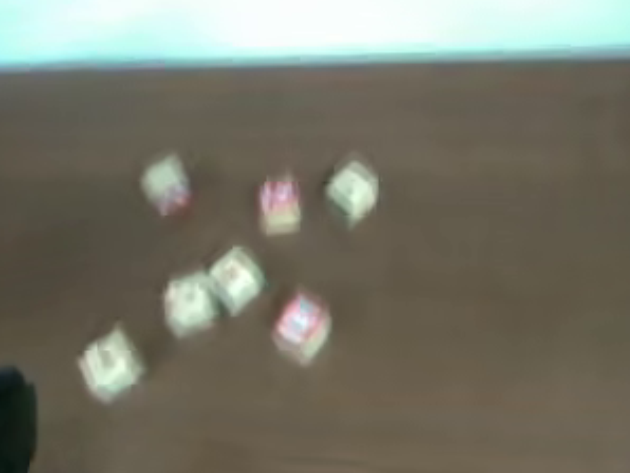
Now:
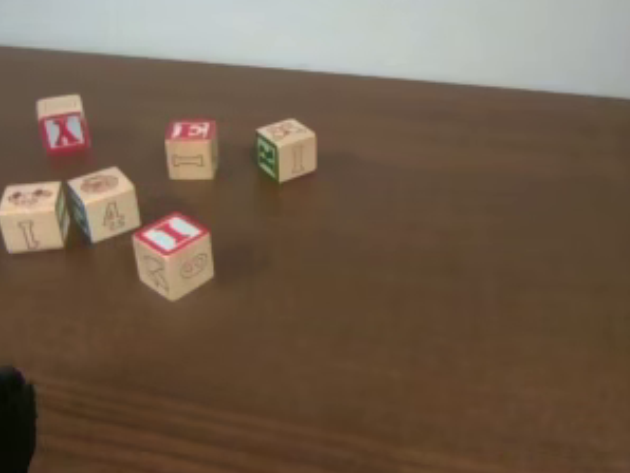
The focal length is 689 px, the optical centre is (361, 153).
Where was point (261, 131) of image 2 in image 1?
[335, 185]
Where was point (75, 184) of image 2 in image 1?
[216, 273]
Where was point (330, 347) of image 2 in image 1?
[424, 389]
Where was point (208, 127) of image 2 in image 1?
[291, 186]
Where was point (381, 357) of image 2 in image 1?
[460, 394]
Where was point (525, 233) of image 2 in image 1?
[549, 250]
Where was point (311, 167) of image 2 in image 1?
[376, 201]
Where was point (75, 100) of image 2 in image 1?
[175, 170]
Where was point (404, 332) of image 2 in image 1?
[472, 367]
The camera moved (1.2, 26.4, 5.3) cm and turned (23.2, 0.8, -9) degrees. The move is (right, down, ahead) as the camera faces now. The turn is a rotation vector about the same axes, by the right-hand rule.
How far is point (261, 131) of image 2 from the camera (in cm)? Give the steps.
Same point in image 1: (335, 185)
Lens distortion: small
With the camera's turn undone = (335, 185) rotated by (-23.2, -0.8, 9) degrees = (293, 480)
Parallax in y = 480 − 131 = 349 px
Pixels from centre = 480 − 153 = 327 px
Depth = (focal length × move down − pixels from centre × move ahead) ÷ parallax = (689 × 26.4 − 327 × 5.3) ÷ 349 = (18189.6 − 1733.1) ÷ 349 = 16456.5 ÷ 349 = 47.2 cm
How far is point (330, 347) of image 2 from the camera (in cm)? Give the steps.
Same point in image 1: (424, 389)
Lens distortion: small
With the camera's turn undone = (424, 389) rotated by (-23.2, -0.8, 9) degrees = (356, 783)
Parallax in y = 783 − 347 = 436 px
Pixels from centre = 783 − 153 = 630 px
Depth = (focal length × move down − pixels from centre × move ahead) ÷ parallax = (689 × 26.4 − 630 × 5.3) ÷ 436 = (18189.6 − 3339) ÷ 436 = 14850.6 ÷ 436 = 34.1 cm
